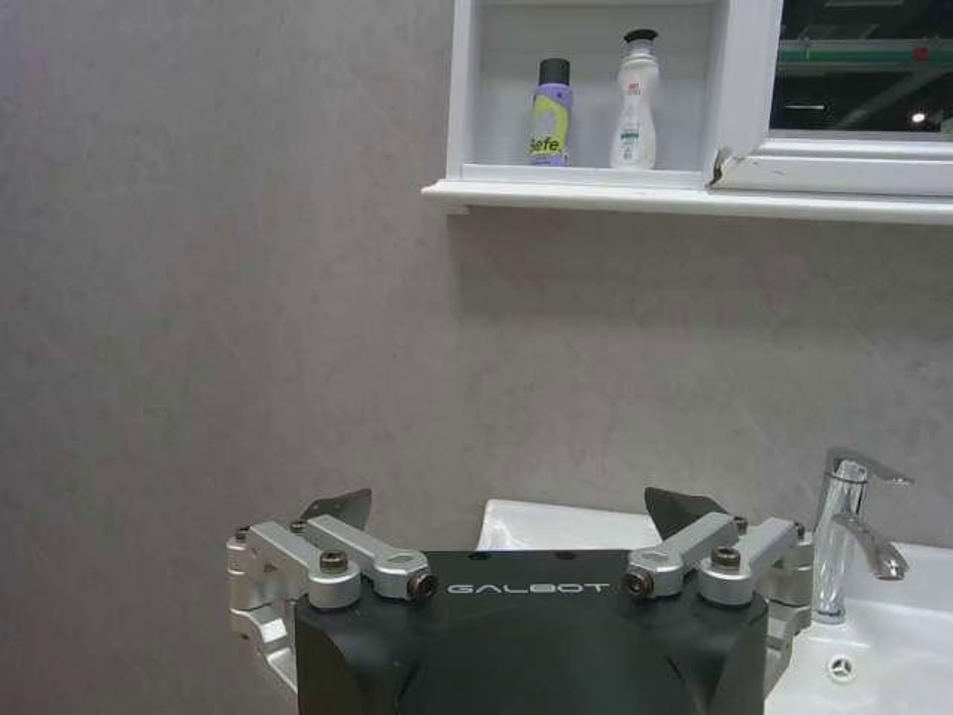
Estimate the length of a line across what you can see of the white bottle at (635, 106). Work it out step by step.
Physical span ≈ 13.8 cm
Endpoints: (633, 169), (638, 30)
Span in the image = sqrt((638 - 633)^2 + (169 - 30)^2) = 139 px
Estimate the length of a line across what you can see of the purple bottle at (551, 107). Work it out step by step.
Physical span ≈ 11.1 cm
Endpoints: (547, 164), (555, 58)
Span in the image = sqrt((555 - 547)^2 + (164 - 58)^2) = 106 px
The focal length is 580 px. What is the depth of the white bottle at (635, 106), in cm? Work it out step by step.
Depth = focal length * physical span / span in the image = 580 * 13.8 / 139 = 57.6 cm
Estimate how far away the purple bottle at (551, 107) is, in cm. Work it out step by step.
Depth = focal length * physical span / span in the image = 580 * 11.1 / 106 = 60.7 cm
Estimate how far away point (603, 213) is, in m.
0.663
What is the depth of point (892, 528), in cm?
67.3
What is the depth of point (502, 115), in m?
0.675
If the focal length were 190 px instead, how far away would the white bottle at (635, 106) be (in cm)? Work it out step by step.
Depth = focal length * physical span / span in the image = 190 * 13.8 / 139 = 18.9 cm
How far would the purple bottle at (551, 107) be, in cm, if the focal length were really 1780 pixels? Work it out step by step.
Depth = focal length * physical span / span in the image = 1780 * 11.1 / 106 = 186.4 cm
